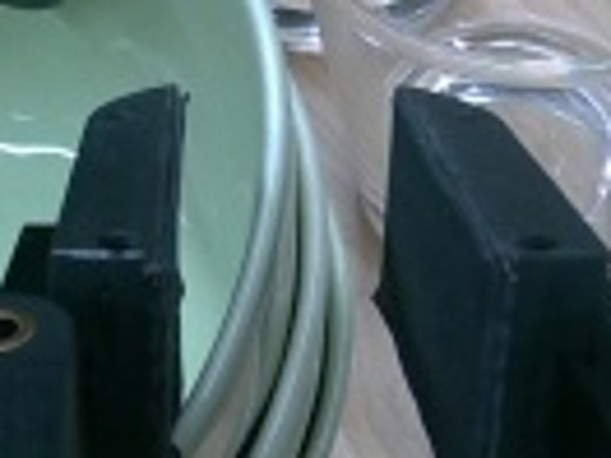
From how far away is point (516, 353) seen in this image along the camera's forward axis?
7.4 cm

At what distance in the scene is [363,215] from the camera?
0.730 feet

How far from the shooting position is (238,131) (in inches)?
5.14

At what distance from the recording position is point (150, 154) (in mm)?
80

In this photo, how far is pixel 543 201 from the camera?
7.9 cm

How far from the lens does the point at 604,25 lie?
0.765 ft

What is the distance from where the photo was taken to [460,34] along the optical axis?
9.21 inches

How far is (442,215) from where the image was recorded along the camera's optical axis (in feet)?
0.268

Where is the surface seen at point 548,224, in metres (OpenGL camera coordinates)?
(0.018, 0.001, -0.076)

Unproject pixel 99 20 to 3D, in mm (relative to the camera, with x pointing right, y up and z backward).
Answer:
(-31, 32, -149)

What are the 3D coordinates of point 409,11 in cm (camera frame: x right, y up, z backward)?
(2.4, 5.1, -23.5)

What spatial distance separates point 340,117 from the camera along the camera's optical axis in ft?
0.764
